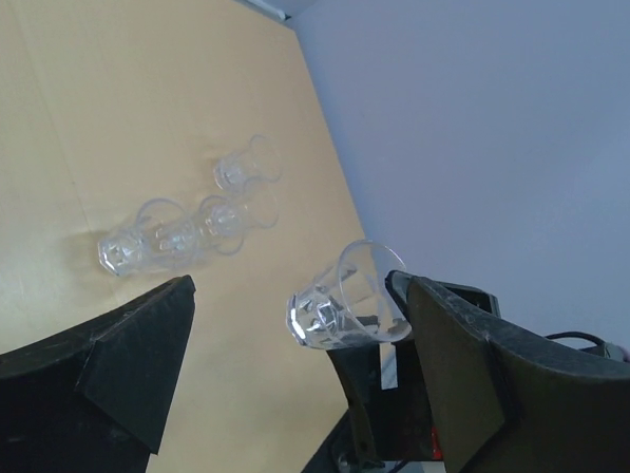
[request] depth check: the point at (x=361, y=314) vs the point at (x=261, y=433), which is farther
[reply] the point at (x=261, y=433)
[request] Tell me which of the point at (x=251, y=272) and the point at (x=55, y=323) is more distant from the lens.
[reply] the point at (x=251, y=272)
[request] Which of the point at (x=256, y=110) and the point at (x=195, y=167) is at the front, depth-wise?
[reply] the point at (x=195, y=167)
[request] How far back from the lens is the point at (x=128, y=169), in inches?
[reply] approximately 16.5 in
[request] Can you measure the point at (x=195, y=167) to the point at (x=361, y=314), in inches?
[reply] approximately 13.0 in
